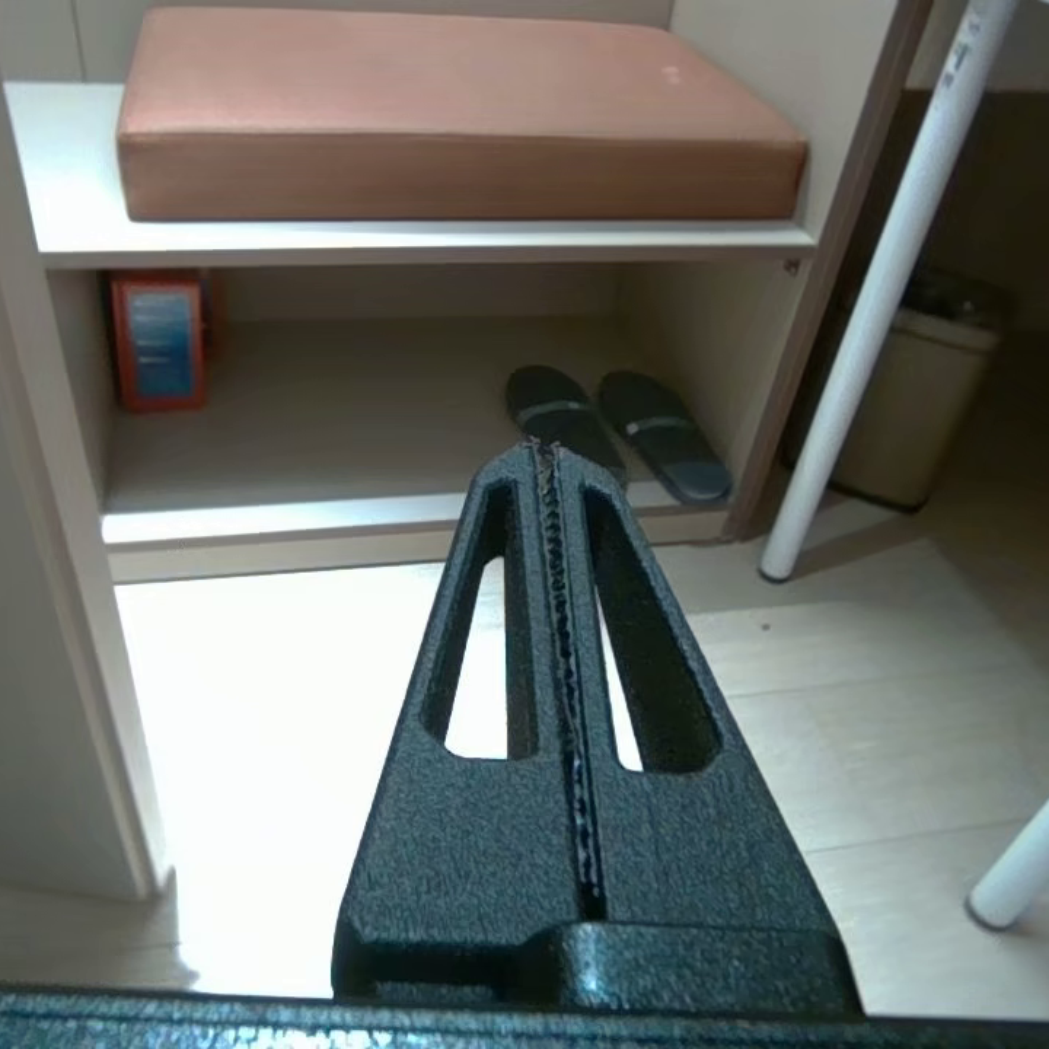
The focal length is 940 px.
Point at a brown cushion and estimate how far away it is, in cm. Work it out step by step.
Pixel: (306, 114)
Opposite edges: (121, 113), (778, 113)
Span in the image = 778 - 121 = 657 px
True span ≈ 69.3 cm
Depth = focal length · true span / span in the image = 940 · 69.3 / 657 = 99.2 cm
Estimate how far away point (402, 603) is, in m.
1.120
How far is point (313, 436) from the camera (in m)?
1.259
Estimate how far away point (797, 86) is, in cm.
101.4
